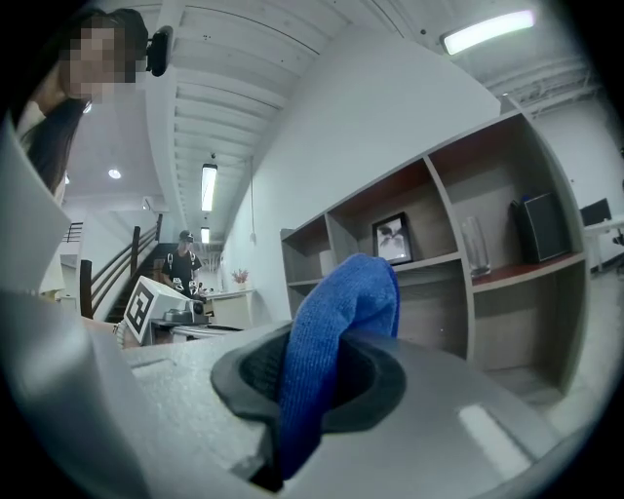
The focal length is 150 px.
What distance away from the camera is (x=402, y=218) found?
0.390 m

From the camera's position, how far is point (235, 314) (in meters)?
1.120

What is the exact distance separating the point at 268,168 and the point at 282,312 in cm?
137.0

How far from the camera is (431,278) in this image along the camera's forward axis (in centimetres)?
32.5

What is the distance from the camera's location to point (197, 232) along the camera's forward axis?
3.710 meters

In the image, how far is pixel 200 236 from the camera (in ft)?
12.042

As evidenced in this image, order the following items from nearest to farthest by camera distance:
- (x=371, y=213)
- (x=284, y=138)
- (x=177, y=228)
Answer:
1. (x=371, y=213)
2. (x=284, y=138)
3. (x=177, y=228)

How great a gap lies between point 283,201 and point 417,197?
92.9cm

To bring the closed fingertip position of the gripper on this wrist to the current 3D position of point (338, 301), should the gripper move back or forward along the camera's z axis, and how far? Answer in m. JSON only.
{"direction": "back", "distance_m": 0.026}

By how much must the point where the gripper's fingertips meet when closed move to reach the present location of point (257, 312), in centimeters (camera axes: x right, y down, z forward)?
(-63.3, 68.0, 145.8)

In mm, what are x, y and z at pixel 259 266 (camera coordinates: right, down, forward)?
(-556, 183, 1473)

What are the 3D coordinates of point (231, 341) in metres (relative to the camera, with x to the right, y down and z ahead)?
(-0.043, 0.049, 0.064)

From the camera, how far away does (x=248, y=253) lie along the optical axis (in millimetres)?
1810

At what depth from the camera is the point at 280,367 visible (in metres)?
0.073

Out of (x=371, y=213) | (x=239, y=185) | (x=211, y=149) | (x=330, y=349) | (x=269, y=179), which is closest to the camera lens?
(x=330, y=349)

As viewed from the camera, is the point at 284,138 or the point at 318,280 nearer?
the point at 318,280

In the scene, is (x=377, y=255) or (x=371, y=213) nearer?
(x=377, y=255)

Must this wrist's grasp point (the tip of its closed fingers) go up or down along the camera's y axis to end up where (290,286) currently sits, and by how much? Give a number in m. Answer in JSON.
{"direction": "down", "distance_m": 0.113}

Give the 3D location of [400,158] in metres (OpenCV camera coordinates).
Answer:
(0.303, -0.316, 0.421)

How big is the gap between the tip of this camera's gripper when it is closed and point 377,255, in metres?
0.378

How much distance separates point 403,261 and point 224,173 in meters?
2.841

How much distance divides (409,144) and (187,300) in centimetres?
70.2

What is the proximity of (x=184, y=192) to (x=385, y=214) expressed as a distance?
3.429 m

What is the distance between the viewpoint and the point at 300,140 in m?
0.924

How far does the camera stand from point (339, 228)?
482mm

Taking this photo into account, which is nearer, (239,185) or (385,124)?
(385,124)

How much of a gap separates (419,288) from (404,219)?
0.674 feet
